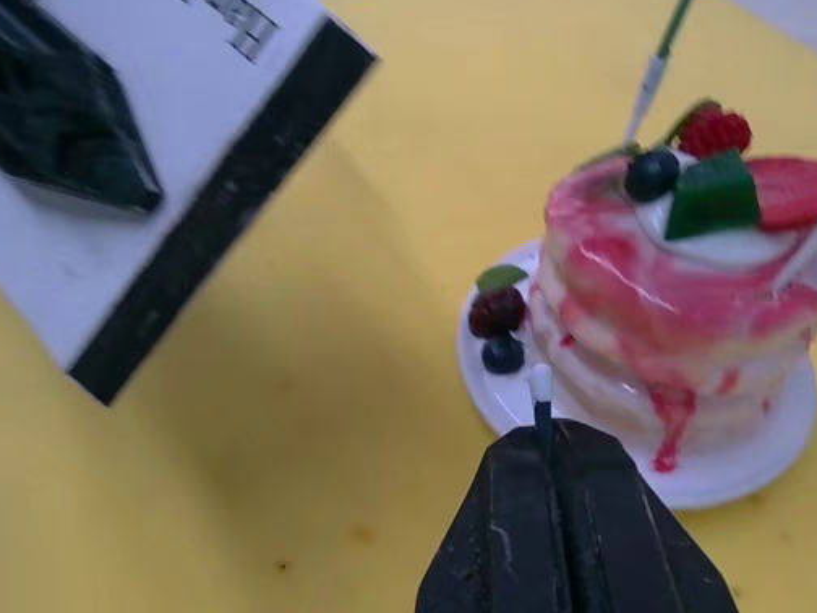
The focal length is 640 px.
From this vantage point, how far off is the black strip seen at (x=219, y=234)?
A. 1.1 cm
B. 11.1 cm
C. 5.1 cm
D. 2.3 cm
B
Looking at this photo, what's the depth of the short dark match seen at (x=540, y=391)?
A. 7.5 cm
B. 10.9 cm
B
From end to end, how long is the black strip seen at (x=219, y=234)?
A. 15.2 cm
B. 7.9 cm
B
